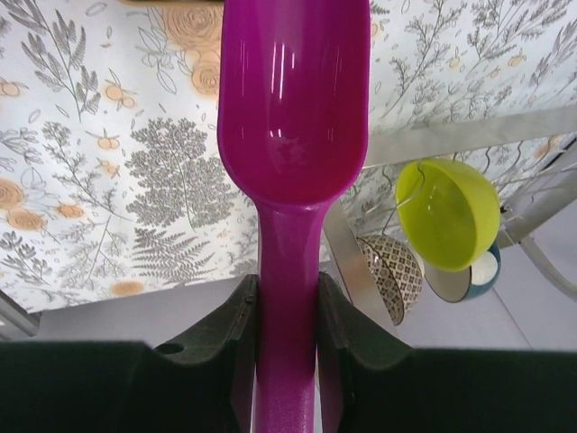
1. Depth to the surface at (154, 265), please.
44.1 centimetres or so.
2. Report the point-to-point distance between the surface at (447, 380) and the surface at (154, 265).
They're about 45.0 centimetres apart.
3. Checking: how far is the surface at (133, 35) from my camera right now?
The depth is 21.7 centimetres.
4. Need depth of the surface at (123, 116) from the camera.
26.0 centimetres, roughly.
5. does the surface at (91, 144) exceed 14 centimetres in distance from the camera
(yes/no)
yes
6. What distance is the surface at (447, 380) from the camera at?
Roughly 3.1 centimetres from the viewpoint.
